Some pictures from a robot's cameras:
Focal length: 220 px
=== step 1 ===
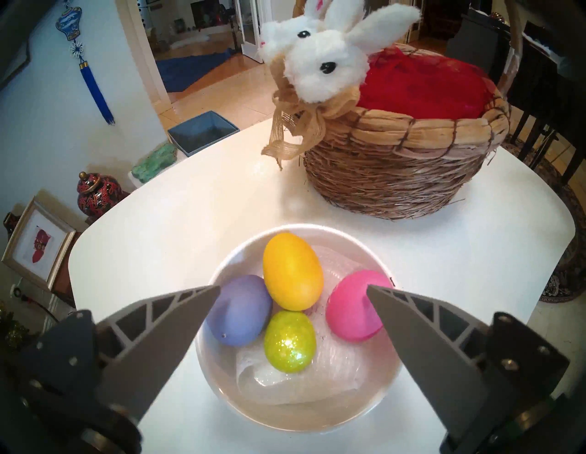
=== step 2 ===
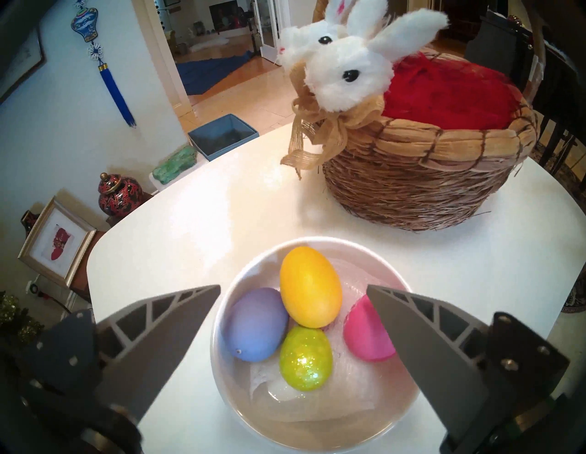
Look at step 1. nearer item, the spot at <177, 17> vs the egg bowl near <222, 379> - the egg bowl near <222, 379>
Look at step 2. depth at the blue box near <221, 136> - 1465 millimetres
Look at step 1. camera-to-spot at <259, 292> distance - 148 millimetres
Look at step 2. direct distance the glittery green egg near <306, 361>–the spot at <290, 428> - 41 millimetres
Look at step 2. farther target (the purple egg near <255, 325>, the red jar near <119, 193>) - the red jar
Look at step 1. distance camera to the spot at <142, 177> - 1041 millimetres
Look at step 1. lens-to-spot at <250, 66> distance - 2897 millimetres
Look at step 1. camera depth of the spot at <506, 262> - 201 millimetres
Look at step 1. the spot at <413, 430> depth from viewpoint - 131 millimetres
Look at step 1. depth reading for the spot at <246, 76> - 2641 millimetres
